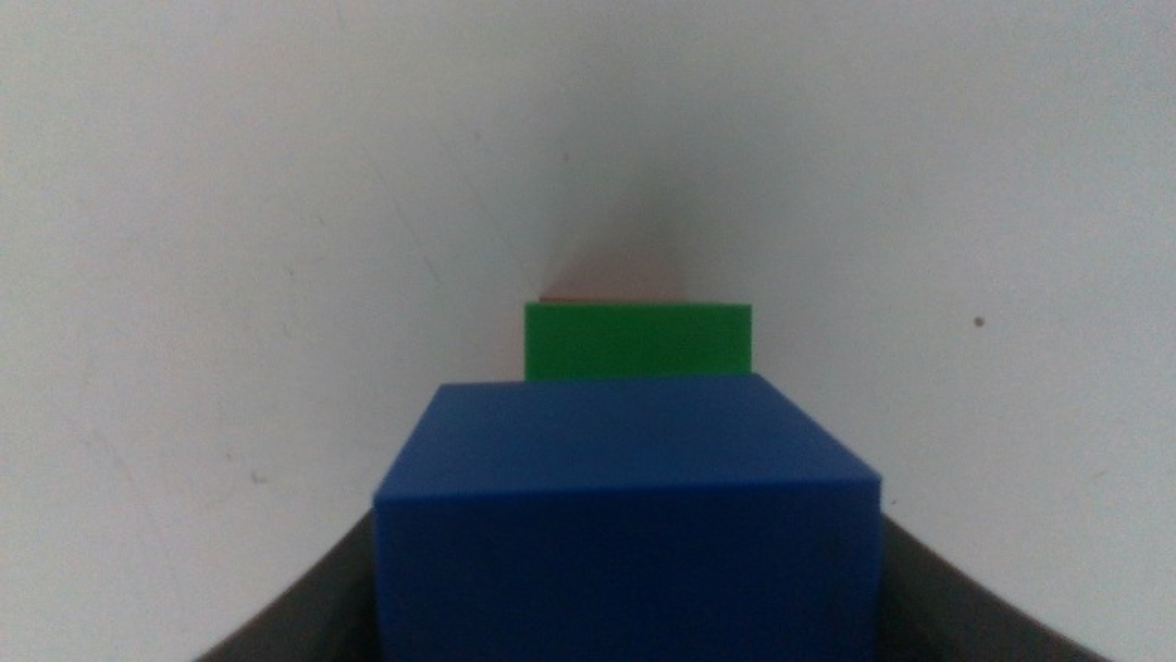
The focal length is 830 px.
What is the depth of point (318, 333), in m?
0.277
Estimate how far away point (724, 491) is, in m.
0.102
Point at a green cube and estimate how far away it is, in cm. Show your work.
Pixel: (594, 339)
Edges: (526, 340), (750, 340)
Size in the image = 750 − 526 = 224 px
Actual size ≈ 4.8 cm
Distance from the camera = focal length × actual size ÷ size in the image = 830 × 4.8 ÷ 224 = 17.8 cm
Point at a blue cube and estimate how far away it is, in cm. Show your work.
Pixel: (627, 517)
Edges: (375, 520), (879, 517)
Size in the image = √((879 − 375)² + (520 − 517)²) = 504 px
Actual size ≈ 6.0 cm
Distance from the camera = focal length × actual size ÷ size in the image = 830 × 6.0 ÷ 504 = 9.9 cm
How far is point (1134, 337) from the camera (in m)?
0.281
